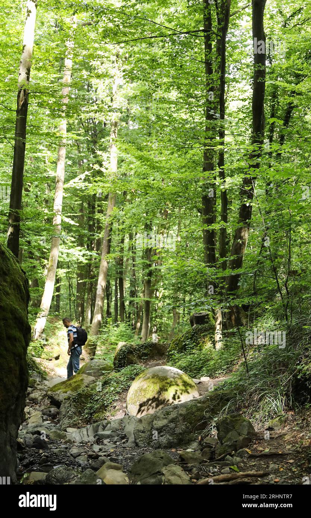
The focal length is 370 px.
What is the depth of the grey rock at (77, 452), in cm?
512.1
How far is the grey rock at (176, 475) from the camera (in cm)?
365.0
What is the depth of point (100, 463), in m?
4.533
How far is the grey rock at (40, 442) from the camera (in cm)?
519.9
